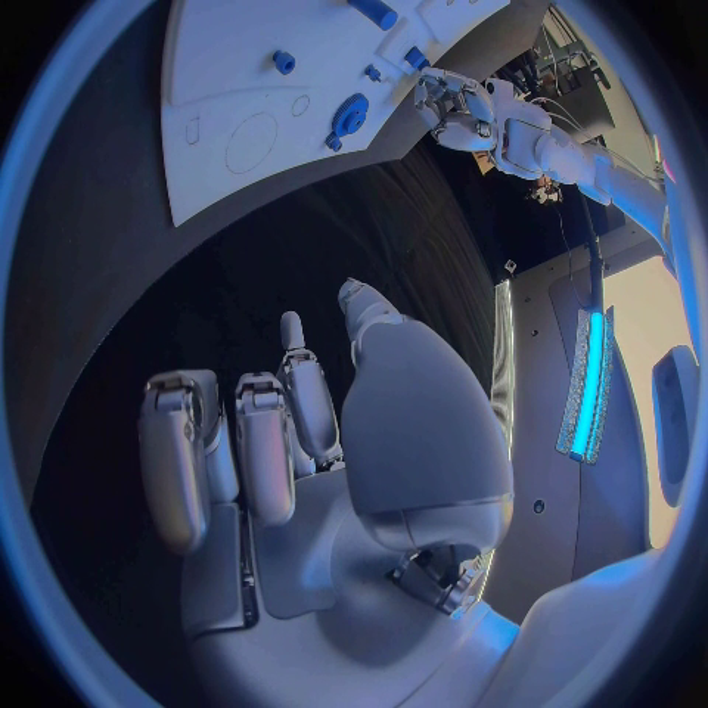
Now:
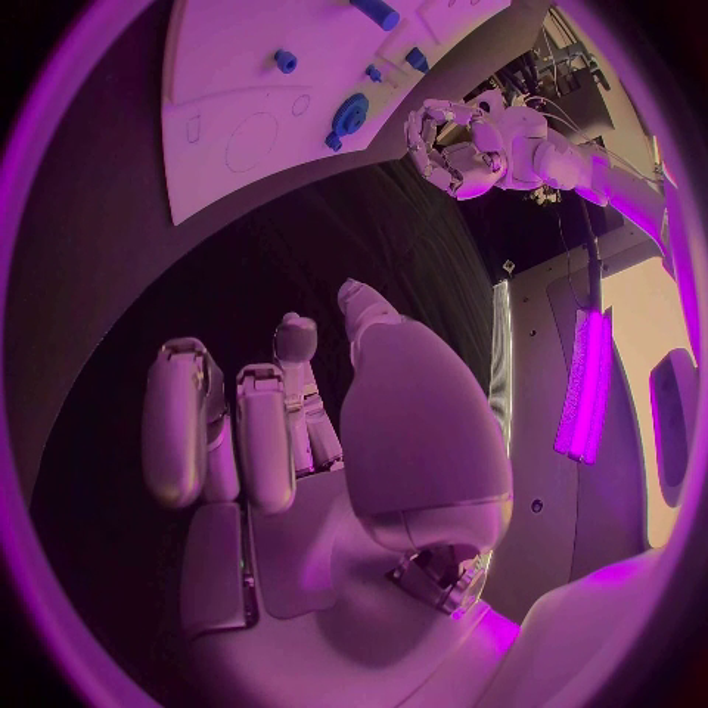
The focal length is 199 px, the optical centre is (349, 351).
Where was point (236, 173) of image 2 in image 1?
[237, 174]
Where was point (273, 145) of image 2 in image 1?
[273, 146]
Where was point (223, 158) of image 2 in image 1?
[223, 159]
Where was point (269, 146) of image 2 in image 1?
[269, 147]
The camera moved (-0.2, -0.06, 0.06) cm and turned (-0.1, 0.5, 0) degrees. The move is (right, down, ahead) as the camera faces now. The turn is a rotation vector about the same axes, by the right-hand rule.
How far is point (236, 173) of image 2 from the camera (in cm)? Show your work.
In image 1: (237, 174)
Lens distortion: too large to triangulate
Depth by eye ≈ 17.3 cm
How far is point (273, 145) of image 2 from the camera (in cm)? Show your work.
In image 1: (273, 146)
Lens distortion: too large to triangulate
Depth by eye ≈ 18.3 cm
